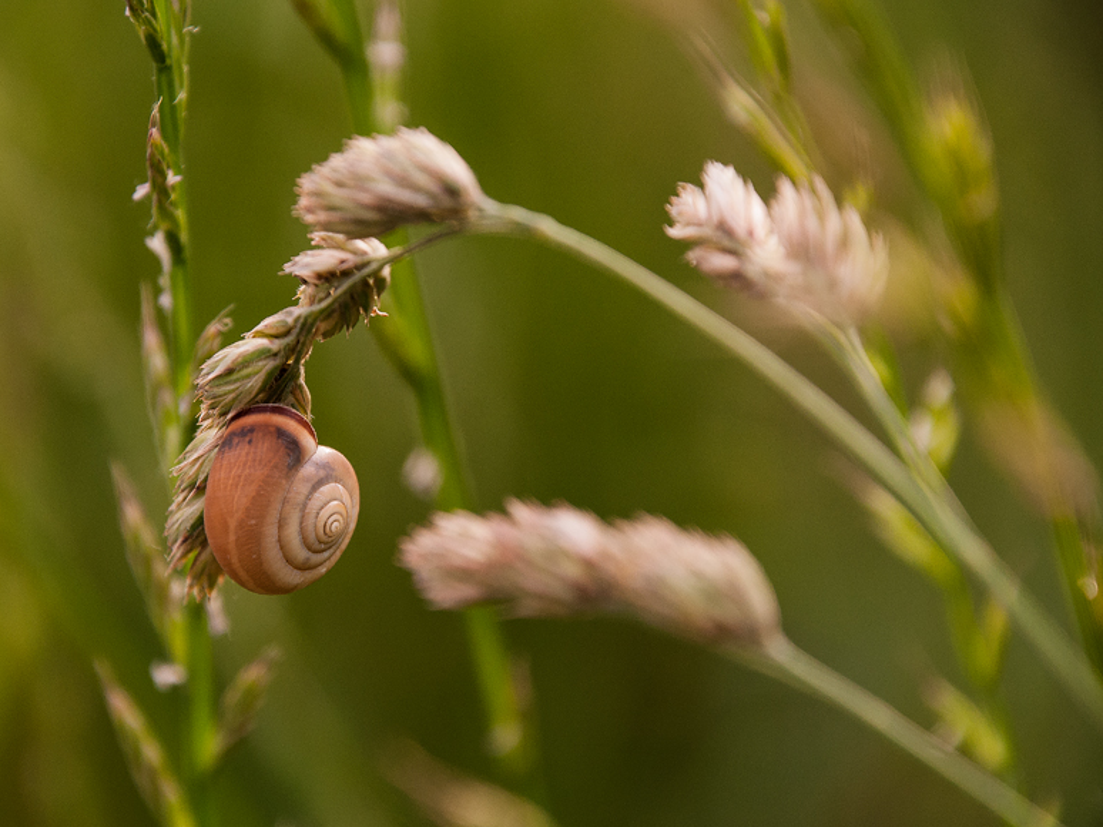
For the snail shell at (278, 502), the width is 0.6 in.
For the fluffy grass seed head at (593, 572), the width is 0.3 in.
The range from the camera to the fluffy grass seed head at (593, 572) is 3.5 in.
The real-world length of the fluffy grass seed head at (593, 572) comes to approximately 1.3 in.
